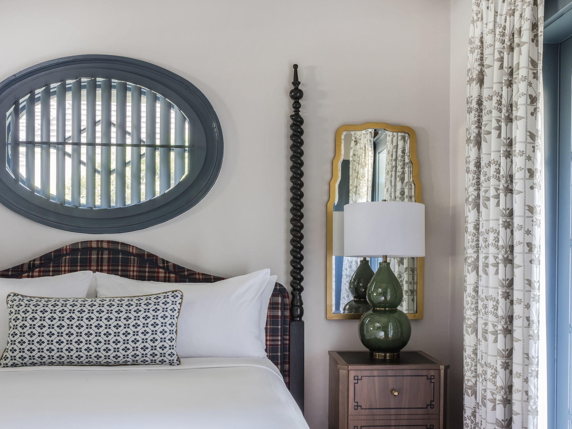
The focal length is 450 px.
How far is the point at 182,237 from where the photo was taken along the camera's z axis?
251 cm

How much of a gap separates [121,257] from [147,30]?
1289 mm

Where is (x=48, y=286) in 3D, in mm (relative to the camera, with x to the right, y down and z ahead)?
(-1127, 342, 2119)

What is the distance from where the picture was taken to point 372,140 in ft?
8.57

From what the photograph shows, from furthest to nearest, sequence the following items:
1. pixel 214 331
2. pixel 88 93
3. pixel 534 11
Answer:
pixel 88 93 > pixel 214 331 > pixel 534 11

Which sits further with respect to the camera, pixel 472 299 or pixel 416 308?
pixel 416 308

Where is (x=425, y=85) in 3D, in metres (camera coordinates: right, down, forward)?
(0.84, -0.77, 2.69)

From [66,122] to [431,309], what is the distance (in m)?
2.33

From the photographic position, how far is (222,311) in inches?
83.6

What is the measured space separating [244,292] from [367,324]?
2.11ft

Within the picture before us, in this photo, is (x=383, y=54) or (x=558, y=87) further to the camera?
(x=383, y=54)

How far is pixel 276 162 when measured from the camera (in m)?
2.57

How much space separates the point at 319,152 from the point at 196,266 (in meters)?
0.96

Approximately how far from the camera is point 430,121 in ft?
8.79

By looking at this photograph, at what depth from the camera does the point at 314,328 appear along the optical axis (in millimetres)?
2545

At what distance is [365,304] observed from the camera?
2.55 meters

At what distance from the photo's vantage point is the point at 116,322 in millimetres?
1845

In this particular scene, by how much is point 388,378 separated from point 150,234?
1.46 meters

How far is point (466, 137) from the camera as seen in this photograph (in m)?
2.29

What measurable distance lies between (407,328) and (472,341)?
34 centimetres

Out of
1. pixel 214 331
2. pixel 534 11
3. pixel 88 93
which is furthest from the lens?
pixel 88 93

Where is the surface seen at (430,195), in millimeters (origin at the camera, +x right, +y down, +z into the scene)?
(848, -110, 2653)

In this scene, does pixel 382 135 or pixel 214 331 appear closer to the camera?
pixel 214 331
